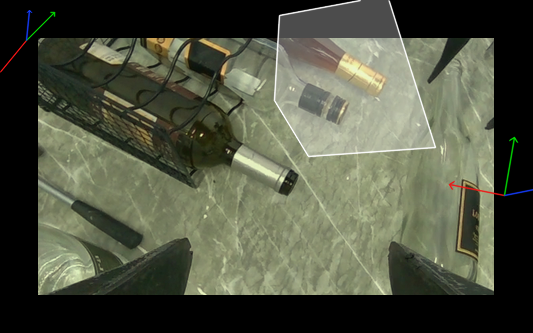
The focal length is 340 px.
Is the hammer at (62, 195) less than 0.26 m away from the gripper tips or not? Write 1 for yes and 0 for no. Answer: 0
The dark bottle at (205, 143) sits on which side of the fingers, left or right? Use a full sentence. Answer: Relative to my fingers, the dark bottle at (205, 143) is on my left.
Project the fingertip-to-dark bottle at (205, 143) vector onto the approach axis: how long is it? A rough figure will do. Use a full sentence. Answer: Measured along the approach axis, the fingertips are short of the dark bottle at (205, 143) by 0.19 m.
